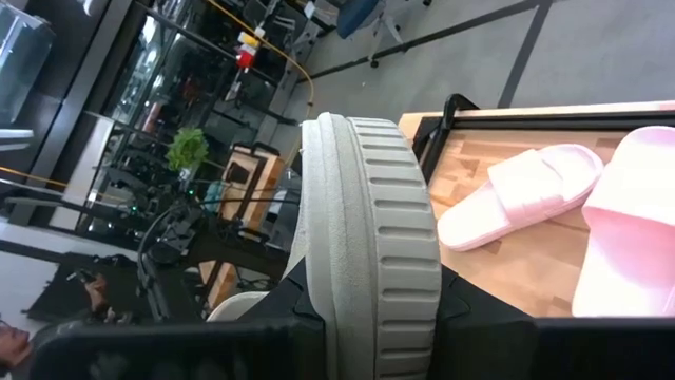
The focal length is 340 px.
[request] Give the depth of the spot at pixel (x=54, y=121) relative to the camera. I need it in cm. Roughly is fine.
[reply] 409 cm
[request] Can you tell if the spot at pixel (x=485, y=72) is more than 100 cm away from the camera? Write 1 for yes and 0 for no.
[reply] 1
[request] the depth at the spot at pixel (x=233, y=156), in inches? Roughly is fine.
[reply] 86 in
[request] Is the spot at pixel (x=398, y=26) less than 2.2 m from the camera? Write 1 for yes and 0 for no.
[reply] 0
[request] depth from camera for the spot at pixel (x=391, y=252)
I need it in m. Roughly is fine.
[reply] 0.07 m
